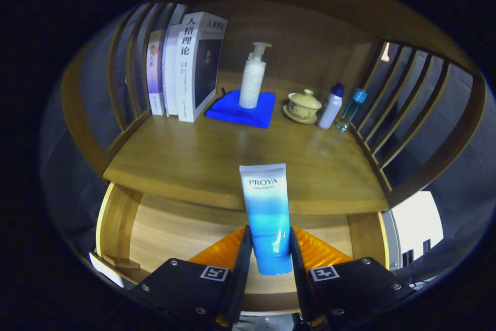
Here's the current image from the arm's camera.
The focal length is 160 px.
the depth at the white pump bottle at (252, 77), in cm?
27.7
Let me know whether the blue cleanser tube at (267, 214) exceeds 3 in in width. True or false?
false
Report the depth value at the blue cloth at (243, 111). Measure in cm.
32.0
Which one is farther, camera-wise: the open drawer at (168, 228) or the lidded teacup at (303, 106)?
lidded teacup
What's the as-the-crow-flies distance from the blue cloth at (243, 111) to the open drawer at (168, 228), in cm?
31.4
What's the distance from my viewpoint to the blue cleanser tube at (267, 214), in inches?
4.7
